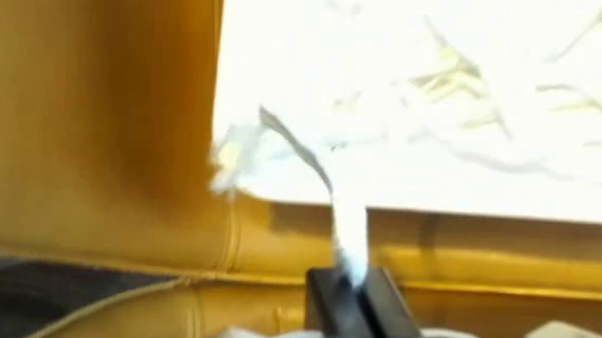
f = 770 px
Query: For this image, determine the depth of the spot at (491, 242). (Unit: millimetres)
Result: 445 millimetres
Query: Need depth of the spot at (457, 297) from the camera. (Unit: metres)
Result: 0.452 metres
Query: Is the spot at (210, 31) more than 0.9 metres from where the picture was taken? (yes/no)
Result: no
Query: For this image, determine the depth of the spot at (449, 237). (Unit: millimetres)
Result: 448 millimetres
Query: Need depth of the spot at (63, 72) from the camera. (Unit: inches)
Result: 13.0 inches
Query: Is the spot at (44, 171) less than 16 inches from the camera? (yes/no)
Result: yes
